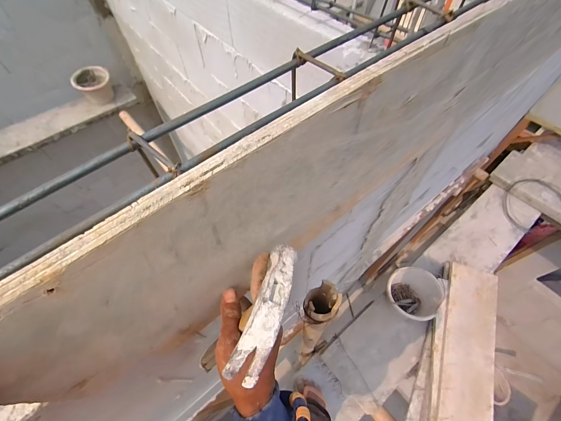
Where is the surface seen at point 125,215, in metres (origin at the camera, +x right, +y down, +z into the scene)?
(-0.092, 0.003, 0.156)

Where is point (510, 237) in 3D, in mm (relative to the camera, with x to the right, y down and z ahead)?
(1413, 171, 1668)

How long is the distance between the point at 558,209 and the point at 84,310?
244.7cm

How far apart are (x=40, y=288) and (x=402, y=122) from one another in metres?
0.371

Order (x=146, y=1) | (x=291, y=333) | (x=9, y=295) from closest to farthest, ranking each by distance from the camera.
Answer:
(x=9, y=295) < (x=291, y=333) < (x=146, y=1)

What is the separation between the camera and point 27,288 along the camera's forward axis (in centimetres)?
13.5

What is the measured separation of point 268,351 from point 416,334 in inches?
55.85

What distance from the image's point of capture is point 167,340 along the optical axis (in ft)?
0.961

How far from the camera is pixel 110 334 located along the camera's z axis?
0.214 metres

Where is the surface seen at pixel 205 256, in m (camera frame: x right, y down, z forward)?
(-0.067, 0.041, 0.234)

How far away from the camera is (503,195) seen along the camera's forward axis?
5.927ft

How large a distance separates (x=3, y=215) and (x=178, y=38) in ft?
5.271

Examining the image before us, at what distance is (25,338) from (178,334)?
0.168 m

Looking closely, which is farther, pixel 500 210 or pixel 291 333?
pixel 500 210

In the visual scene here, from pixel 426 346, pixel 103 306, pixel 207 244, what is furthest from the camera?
pixel 426 346

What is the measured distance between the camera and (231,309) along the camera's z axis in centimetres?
29.6

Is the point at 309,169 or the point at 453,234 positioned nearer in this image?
the point at 309,169

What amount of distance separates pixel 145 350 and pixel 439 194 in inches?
66.76

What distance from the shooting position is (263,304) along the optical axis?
22.8cm

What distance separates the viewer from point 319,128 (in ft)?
0.723

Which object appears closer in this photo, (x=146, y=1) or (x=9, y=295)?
(x=9, y=295)

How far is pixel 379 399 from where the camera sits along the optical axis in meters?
1.189

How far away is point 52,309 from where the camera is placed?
155 mm
